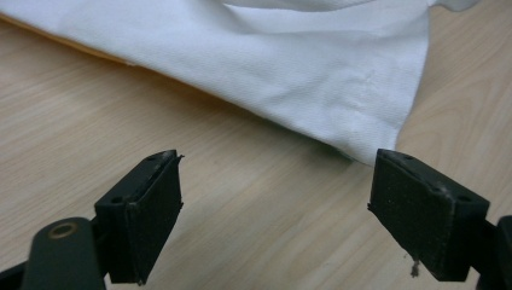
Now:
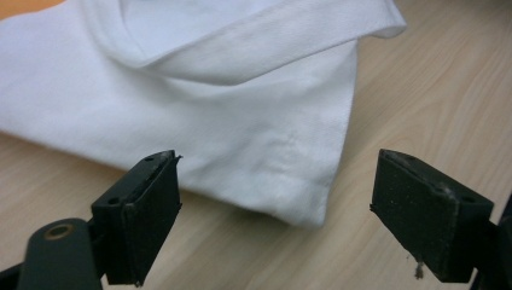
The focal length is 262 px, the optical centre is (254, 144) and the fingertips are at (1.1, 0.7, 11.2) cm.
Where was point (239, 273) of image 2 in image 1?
[293, 208]
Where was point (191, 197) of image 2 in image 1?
[263, 124]
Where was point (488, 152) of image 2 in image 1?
out of view
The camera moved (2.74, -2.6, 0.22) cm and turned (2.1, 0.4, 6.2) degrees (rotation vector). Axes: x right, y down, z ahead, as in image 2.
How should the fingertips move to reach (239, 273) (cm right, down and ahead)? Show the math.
Match in image 1: (293, 208)
Lens distortion: small
Without the rotation = (293, 208) rotated by (-2.1, -0.4, -6.2) degrees = (299, 214)
Shift in x = 299 - 239 = 60 px
Pixels from centre = 299 - 254 = 45 px
Depth = (focal length * move right - pixels from centre * move ahead) / shift = (262 * 2.74 - 45 * 0.22) / 60 = (717.88 - 9.9) / 60 = 707.98 / 60 = 11.8 cm
Right of the camera = (x - centre x) * depth / focal length = (239 - 254) * 11.8 / 262 = -0.7 cm
Down from the camera = (y - centre y) * depth / focal length = (273 - 144) * 11.8 / 262 = 5.8 cm
From the fingertips = (right, down, depth) - fingertips = (-0.7, 5.8, 11.8) - (1.1, 0.7, 11.2) = (-1.8, 5.1, 0.6) cm
Between the fingers? no
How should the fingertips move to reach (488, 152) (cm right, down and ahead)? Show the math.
Match in image 1: out of view, so can't triangulate
Estimated depth ~ 16.9 cm
Right of the camera = (x - centre x) * depth / focal length = (488 - 254) * 16.9 / 262 = 15.1 cm
Down from the camera = (y - centre y) * depth / focal length = (152 - 144) * 16.9 / 262 = 0.5 cm
From the fingertips = (right, down, depth) - fingertips = (15.1, 0.5, 16.9) - (1.1, 0.7, 11.2) = (14.0, -0.2, 5.7) cm
Between the fingers? no
